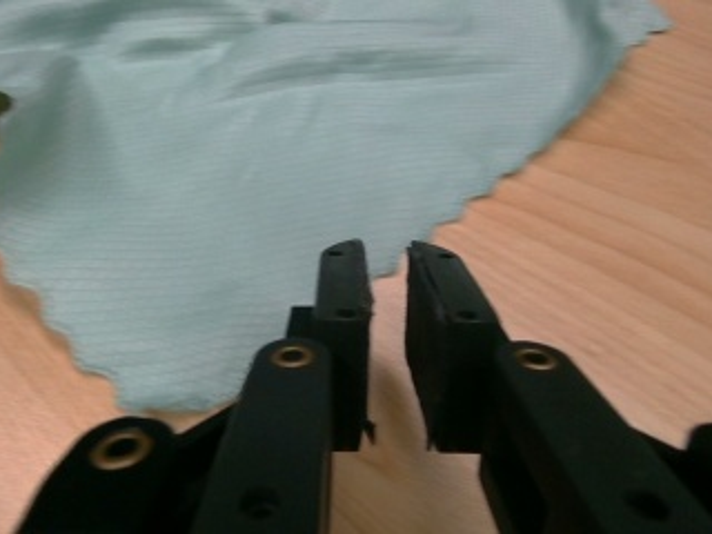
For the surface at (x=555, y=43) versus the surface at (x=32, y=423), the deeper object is the surface at (x=555, y=43).
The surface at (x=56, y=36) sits 181 millimeters from the camera.
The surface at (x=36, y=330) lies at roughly 125 millimeters from the camera.
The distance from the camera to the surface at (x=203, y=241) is 140 millimeters.
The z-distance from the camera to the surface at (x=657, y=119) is 171 millimeters.
